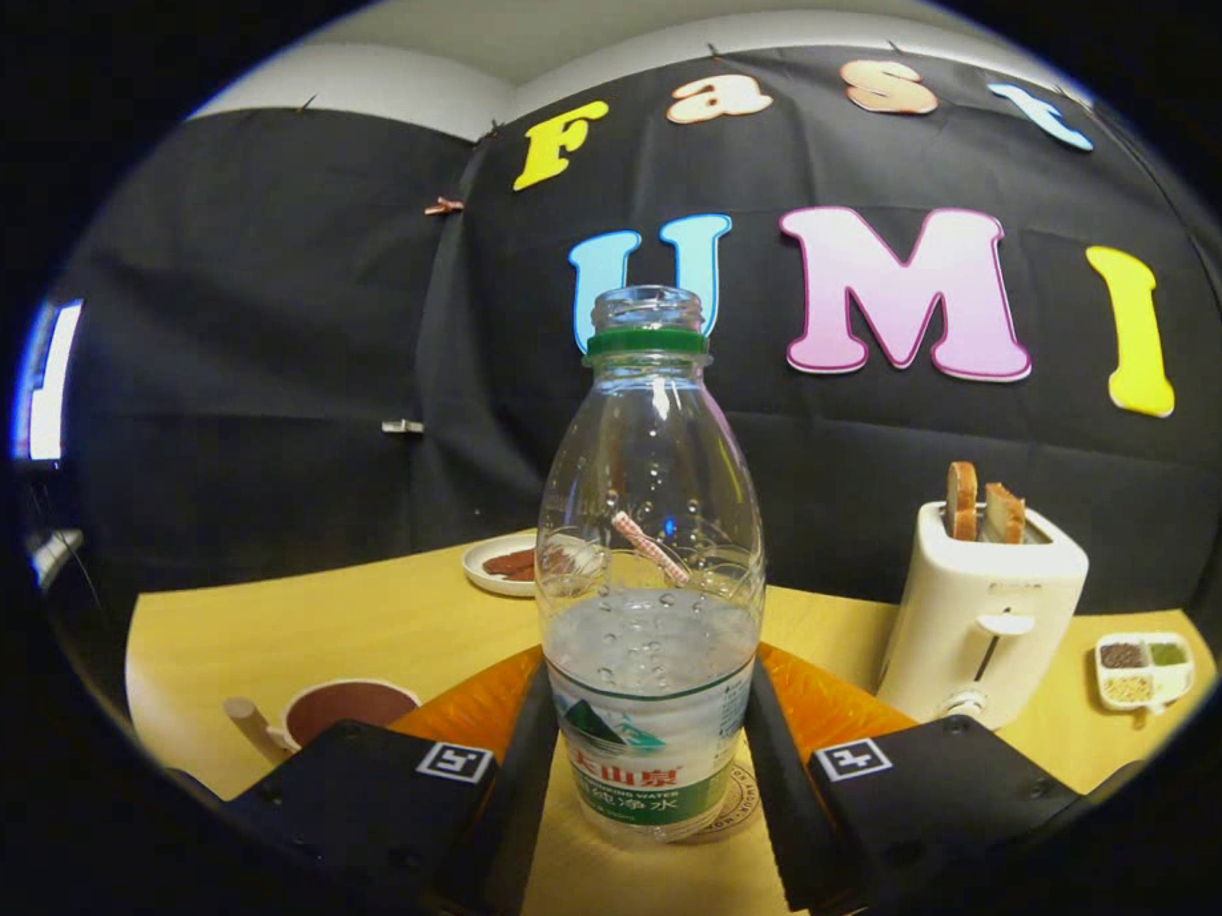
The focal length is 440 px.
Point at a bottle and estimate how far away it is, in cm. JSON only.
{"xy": [647, 587], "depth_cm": 9.4}
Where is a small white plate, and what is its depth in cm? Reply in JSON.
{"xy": [517, 587], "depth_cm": 49.6}
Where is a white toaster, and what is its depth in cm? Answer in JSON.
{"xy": [991, 591], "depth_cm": 18.1}
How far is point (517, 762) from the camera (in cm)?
7.1
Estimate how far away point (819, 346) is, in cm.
53.9
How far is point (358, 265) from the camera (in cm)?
77.8
